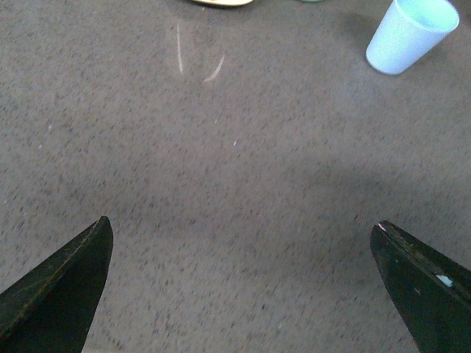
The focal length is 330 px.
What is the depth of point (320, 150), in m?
0.356
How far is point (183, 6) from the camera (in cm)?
43.6
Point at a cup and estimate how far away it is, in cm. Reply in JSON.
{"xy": [402, 26], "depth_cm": 36.9}
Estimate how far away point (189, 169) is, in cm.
32.2
